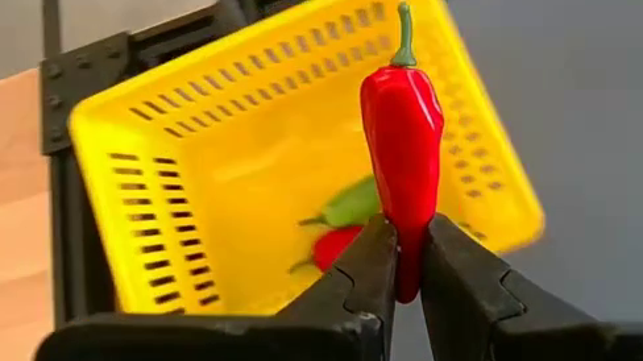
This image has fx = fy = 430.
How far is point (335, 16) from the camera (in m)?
0.173
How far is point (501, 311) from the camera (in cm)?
6.1
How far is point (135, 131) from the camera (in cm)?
19.6
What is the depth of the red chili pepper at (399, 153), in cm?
9.2
